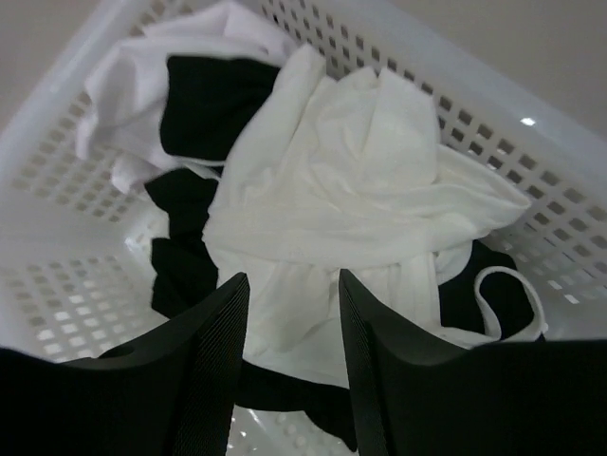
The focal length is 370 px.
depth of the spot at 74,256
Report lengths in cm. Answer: approximately 26.5 cm
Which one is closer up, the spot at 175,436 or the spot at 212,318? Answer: the spot at 175,436
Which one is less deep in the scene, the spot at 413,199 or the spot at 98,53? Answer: the spot at 413,199
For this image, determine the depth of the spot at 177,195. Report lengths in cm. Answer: approximately 25.3 cm
